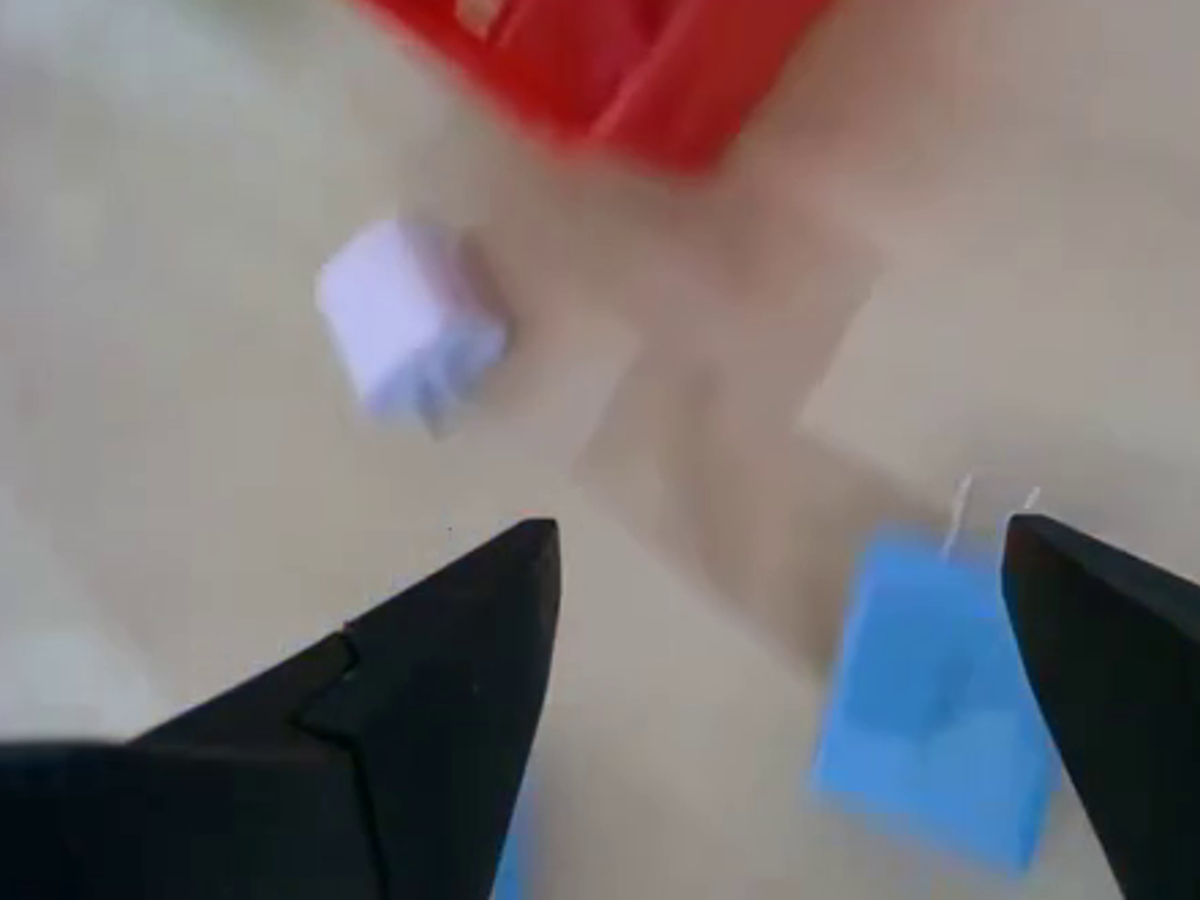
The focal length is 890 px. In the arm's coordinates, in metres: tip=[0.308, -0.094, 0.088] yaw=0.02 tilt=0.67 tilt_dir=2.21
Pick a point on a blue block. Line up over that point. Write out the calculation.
Blue block: pixel (937, 697)
Spot straight below the gripper: (921, 557)
Gap right in the image: about 0.002 m
Gap up in the image: about -0.026 m
Image right, in the arm's axes = (cos(yaw), sin(yaw)) = (cos(0.02), sin(0.02)) = (1.000, 0.020)
Image up, in the arm's axes = (-sin(yaw), cos(yaw)) = (-0.020, 1.000)
Move = gap right * image right + gap up * image up = 0.002 * (1.000, 0.020) + (-0.026) * (-0.020, 1.000) = (0.003, -0.026) m
Target = tip + move = (0.308, -0.094) + (0.003, -0.026) = (0.311, -0.120) m
Length of the move = sqrt(0.003^2 + (-0.026)^2) = 0.026 m
Lined up to begin with (within 0.02 m)? 0.026 >= 0.02, so no
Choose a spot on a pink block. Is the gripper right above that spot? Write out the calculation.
Pink block: pixel (409, 316)
Spot straight below the gripper: (921, 557)
Gap right in the image: about -0.134 m
Gap up in the image: about 0.065 m
Image right, in the arm's axes = (cos(yaw), sin(yaw)) = (cos(0.02), sin(0.02)) = (1.000, 0.020)
Image up, in the arm's axes = (-sin(yaw), cos(yaw)) = (-0.020, 1.000)
Move = gap right * image right + gap up * image up = -0.134 * (1.000, 0.020) + 0.065 * (-0.020, 1.000) = (-0.135, 0.062) m
Target = tip + move = (0.308, -0.094) + (-0.135, 0.062) = (0.173, -0.032) m
Length of the move = sqrt((-0.135)^2 + 0.062^2) = 0.149 m
Lined up (within 0.02 m)? 0.149 >= 0.02, so no
